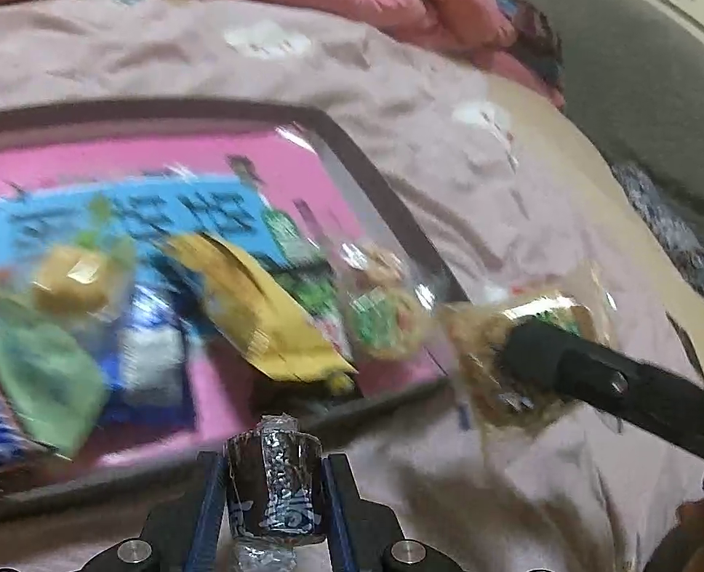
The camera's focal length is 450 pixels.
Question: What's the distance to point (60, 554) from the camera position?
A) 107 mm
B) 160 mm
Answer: A

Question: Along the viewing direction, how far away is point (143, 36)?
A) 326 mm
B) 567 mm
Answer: A

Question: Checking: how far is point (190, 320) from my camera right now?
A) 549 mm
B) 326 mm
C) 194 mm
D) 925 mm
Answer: C

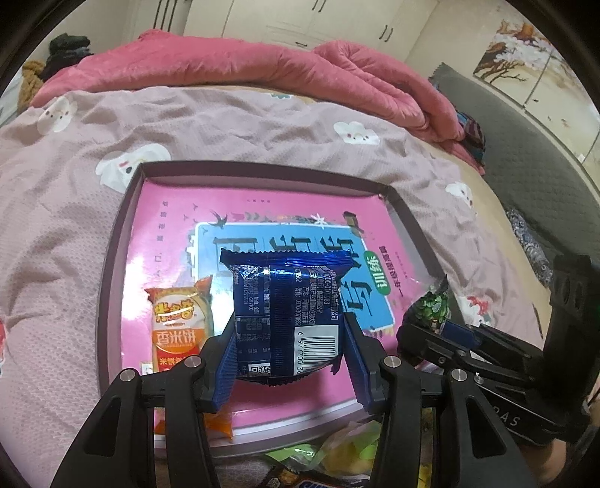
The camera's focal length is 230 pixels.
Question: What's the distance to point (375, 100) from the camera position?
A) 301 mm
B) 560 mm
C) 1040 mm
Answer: B

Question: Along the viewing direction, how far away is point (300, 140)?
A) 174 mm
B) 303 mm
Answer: B

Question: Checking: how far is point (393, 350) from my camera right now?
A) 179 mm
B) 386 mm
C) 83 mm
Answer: A

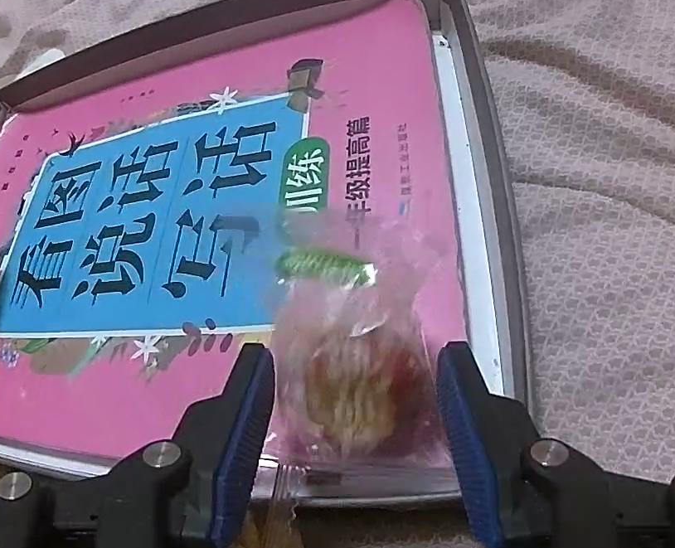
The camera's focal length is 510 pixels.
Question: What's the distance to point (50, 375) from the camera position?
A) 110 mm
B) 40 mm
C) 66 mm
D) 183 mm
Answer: D

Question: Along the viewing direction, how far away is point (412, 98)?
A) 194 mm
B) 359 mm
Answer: A

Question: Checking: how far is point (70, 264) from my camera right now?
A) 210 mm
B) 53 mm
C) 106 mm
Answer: A

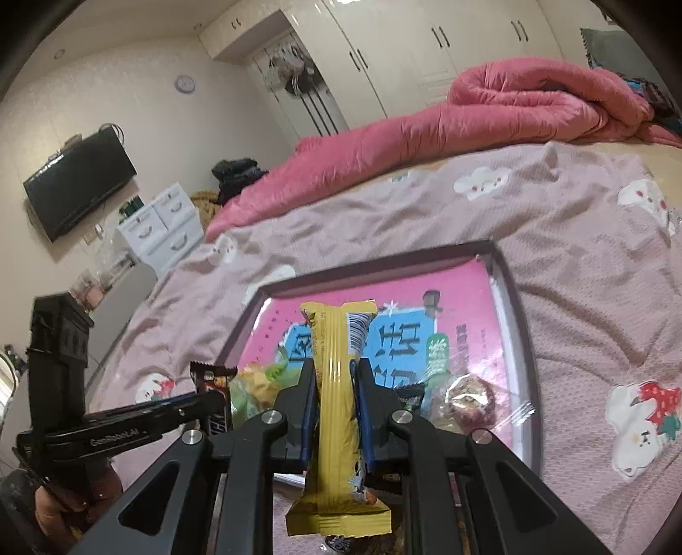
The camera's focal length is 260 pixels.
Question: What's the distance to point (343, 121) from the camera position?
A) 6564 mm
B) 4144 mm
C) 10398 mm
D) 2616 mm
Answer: D

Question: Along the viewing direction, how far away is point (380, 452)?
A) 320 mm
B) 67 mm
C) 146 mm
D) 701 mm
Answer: B

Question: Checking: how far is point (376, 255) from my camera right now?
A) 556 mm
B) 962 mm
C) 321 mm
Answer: C

